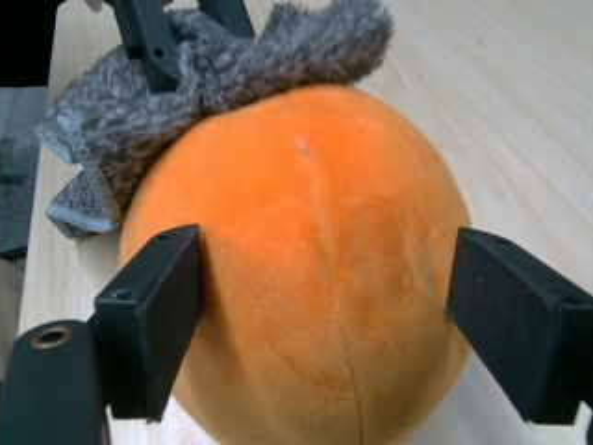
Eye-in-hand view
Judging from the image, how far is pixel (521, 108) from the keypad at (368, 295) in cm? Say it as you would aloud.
Not visible
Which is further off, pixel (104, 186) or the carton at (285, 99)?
Not in this picture
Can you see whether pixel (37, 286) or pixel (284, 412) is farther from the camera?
Pixel (37, 286)
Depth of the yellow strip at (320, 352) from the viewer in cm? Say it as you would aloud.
Not found
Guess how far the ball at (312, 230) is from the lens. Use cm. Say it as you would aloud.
Ten centimetres
